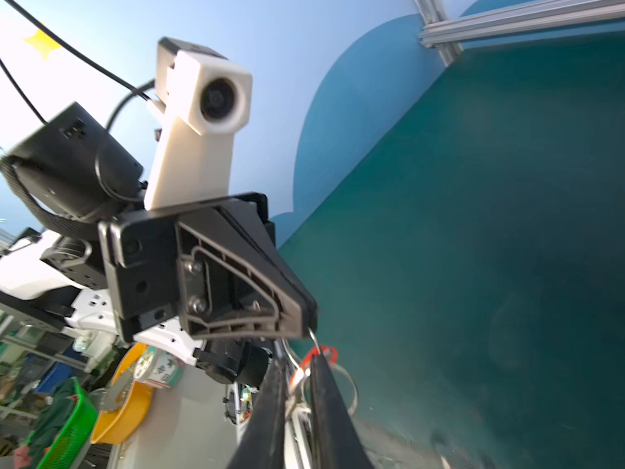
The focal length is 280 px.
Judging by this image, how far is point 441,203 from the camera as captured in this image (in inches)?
19.03

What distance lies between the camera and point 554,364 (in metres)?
0.299

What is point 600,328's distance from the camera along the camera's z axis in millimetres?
290

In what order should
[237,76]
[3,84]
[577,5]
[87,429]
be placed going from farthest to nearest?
1. [87,429]
2. [3,84]
3. [577,5]
4. [237,76]

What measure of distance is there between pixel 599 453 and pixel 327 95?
659 millimetres

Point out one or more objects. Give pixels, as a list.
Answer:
- thin wire ring (313,336)

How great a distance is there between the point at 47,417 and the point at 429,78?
1645 mm

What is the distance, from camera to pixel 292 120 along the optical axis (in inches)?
25.95

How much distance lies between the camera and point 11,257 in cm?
27.8

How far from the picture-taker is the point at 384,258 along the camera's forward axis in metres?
0.502

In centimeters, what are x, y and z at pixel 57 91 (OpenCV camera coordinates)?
(-50.2, -26.2, 49.4)

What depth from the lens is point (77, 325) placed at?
0.364m

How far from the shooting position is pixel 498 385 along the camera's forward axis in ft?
1.041

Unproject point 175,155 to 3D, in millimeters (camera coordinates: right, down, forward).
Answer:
(-71, -38, 136)

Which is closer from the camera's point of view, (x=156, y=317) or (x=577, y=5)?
(x=156, y=317)

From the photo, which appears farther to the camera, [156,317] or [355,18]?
[355,18]

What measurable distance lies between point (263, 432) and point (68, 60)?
2.328ft

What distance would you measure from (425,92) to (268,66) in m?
0.389
